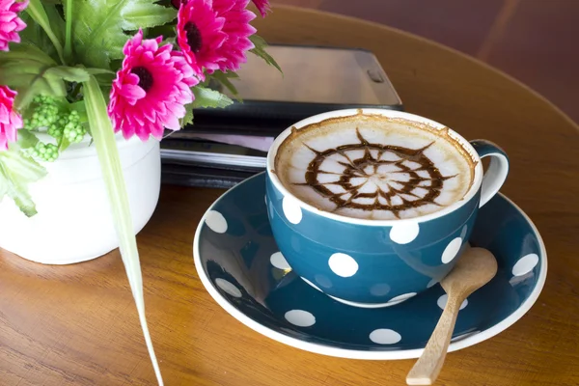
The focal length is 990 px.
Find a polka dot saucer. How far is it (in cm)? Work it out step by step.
Pixel: (347, 326)
Edge pixels: (200, 274), (538, 294)
Span in pixels = √((538 − 200)² + (294 − 274)²) = 339 px
True span ≈ 15.9 cm
Depth = focal length × true span / span in pixels = 990 × 15.9 / 339 = 46.4 cm
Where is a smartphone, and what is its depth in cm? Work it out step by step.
Pixel: (300, 89)
Edge pixels: (194, 112), (383, 71)
Span in pixels = √((383 − 194)² + (112 − 71)²) = 193 px
True span ≈ 11.2 cm
Depth = focal length × true span / span in pixels = 990 × 11.2 / 193 = 57.5 cm
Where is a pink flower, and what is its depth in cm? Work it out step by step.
Pixel: (150, 89)
Edge pixels: (139, 137), (161, 38)
Span in pixels = √((161 − 139)² + (137 − 38)²) = 101 px
True span ≈ 4.1 cm
Depth = focal length × true span / span in pixels = 990 × 4.1 / 101 = 40.2 cm
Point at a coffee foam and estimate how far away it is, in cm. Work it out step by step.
Pixel: (374, 168)
Edge pixels: (274, 162), (473, 174)
Span in pixels = √((473 − 274)² + (174 − 162)²) = 199 px
True span ≈ 9.4 cm
Depth = focal length × true span / span in pixels = 990 × 9.4 / 199 = 46.8 cm
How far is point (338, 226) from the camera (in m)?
0.42
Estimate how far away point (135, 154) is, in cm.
45.2
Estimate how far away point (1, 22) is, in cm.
37.3
